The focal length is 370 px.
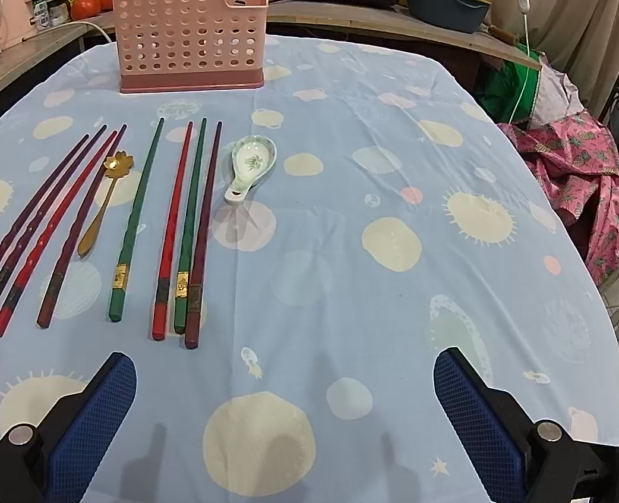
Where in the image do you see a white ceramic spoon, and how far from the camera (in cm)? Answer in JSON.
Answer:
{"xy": [252, 166], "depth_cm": 30.2}

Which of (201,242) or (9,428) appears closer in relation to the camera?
(9,428)

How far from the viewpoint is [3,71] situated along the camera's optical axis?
392mm

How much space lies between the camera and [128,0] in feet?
1.016

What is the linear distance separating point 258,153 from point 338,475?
0.258 m

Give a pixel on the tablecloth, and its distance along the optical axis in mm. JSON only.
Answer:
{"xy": [404, 270], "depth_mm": 242}

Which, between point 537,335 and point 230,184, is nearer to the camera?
point 537,335

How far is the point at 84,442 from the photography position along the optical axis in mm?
70

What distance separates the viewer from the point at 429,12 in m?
0.736

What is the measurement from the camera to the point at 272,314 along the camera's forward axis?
20.9 cm

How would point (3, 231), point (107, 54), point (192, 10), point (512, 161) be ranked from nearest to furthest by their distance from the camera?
point (3, 231), point (192, 10), point (512, 161), point (107, 54)

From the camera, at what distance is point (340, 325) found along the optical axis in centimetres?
20.8

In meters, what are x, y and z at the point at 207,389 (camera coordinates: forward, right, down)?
(0.172, -0.051, 0.070)

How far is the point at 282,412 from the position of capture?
0.169 m

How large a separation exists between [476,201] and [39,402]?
14.07 inches

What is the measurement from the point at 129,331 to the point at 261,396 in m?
0.086

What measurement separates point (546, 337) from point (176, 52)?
1.508 ft

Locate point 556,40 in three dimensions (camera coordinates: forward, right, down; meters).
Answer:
(0.977, 0.939, -0.781)

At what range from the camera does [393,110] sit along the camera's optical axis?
0.405 meters
